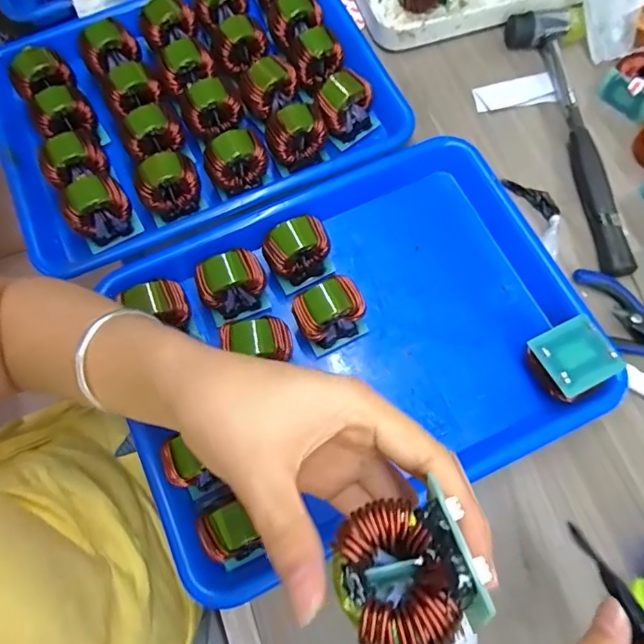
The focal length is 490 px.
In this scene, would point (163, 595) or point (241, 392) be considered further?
point (163, 595)

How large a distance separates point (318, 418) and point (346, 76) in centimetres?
32.5

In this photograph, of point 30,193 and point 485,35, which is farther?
point 485,35

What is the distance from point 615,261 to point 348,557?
0.336 meters

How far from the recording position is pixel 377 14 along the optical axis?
0.461 m

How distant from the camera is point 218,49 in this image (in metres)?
0.426

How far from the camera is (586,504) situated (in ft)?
1.204

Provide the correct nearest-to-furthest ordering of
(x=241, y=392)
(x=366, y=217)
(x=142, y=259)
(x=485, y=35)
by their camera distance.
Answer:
(x=241, y=392) → (x=142, y=259) → (x=366, y=217) → (x=485, y=35)

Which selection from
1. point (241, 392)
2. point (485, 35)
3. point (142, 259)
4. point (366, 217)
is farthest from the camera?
point (485, 35)

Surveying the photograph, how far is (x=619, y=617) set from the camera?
20.9 cm

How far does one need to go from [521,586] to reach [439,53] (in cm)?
46.3

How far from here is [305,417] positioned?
0.184m

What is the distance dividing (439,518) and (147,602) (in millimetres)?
287

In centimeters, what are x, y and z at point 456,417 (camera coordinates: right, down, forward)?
(9.9, 7.0, 36.2)

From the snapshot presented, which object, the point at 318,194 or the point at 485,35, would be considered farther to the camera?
the point at 485,35

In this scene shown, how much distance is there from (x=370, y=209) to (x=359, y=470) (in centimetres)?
26.2

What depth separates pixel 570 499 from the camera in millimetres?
370

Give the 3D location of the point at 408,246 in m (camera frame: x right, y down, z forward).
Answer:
(0.072, -0.063, 0.405)

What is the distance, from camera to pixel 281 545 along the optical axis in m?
0.158

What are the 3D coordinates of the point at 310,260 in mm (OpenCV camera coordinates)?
(-9, -48, 381)

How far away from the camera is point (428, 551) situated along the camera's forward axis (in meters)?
0.162

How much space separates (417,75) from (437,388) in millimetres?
305

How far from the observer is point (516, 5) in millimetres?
465
